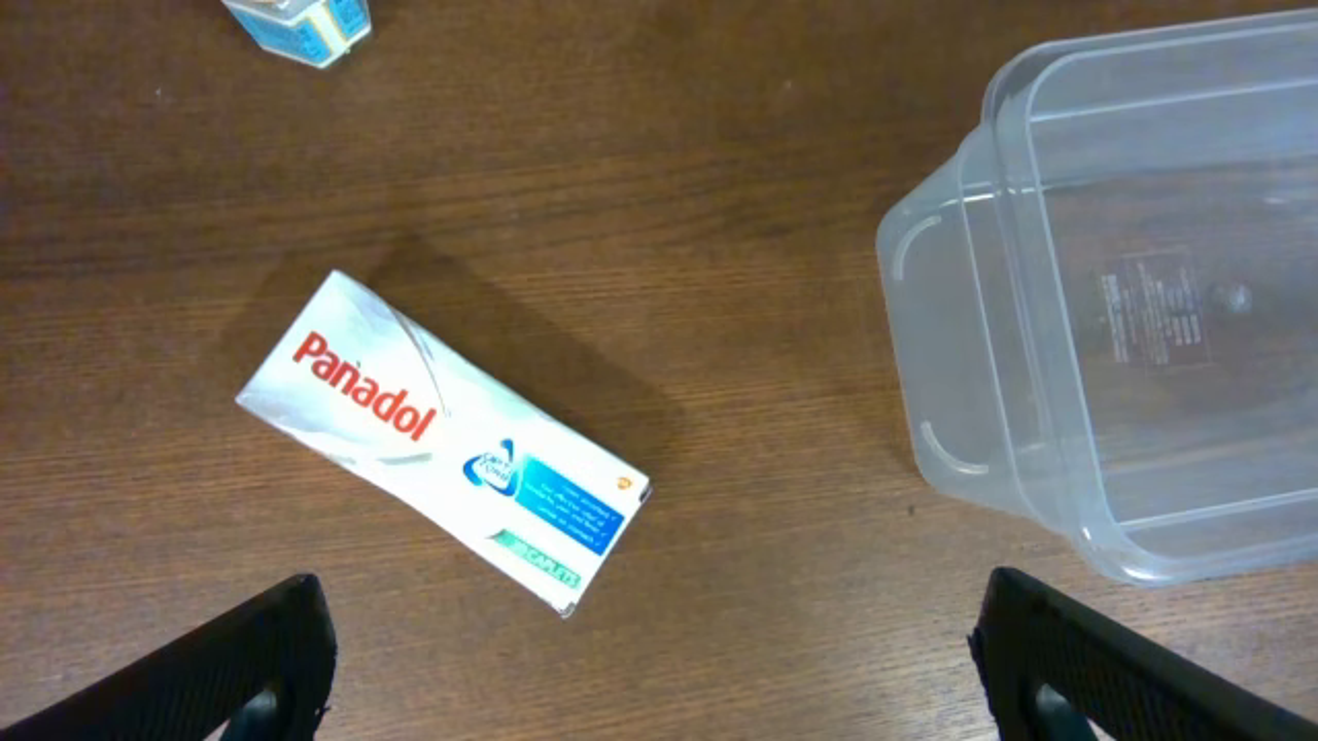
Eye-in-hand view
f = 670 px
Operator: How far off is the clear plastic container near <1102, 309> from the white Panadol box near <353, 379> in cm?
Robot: 27.6
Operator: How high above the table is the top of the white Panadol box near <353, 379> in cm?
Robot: 3.2
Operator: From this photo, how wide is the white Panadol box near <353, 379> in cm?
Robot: 4.5
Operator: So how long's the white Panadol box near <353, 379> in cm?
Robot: 11.9
